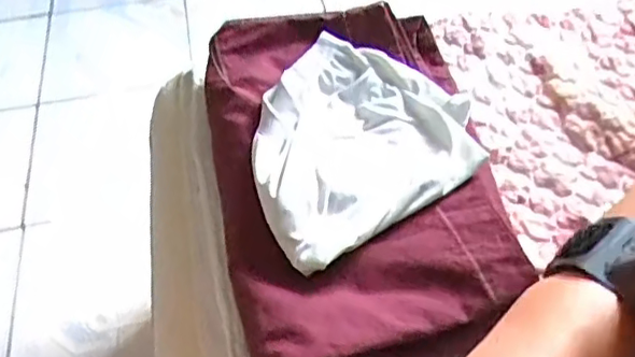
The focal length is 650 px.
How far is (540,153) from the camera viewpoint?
0.543 m

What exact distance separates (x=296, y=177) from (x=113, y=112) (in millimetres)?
765

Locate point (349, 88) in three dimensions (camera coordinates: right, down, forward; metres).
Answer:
(0.026, -0.075, 0.539)

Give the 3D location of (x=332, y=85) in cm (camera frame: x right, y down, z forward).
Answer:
(1.2, -7.8, 54.5)

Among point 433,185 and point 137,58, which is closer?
point 433,185

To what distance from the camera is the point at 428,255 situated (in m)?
0.440

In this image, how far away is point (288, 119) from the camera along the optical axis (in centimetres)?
49.1

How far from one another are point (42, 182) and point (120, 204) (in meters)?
0.168

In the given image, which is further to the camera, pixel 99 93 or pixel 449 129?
pixel 99 93

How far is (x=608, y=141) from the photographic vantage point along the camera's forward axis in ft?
1.767

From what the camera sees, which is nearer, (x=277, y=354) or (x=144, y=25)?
(x=277, y=354)

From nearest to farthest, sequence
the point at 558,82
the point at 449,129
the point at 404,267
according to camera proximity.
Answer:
the point at 404,267
the point at 449,129
the point at 558,82

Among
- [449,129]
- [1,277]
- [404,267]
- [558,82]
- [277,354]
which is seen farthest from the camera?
[1,277]

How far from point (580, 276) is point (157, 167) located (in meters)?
0.459

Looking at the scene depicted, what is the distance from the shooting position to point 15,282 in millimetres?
950

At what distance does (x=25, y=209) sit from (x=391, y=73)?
2.401ft

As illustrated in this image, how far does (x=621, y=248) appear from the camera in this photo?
0.266 m

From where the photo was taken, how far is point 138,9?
4.258 feet

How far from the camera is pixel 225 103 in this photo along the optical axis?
53.0 centimetres

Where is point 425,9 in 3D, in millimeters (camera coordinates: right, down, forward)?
(260, -408, 1564)

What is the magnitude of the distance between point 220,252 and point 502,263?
206 mm

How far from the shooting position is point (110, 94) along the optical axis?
45.57 inches

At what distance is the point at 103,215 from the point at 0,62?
0.441m
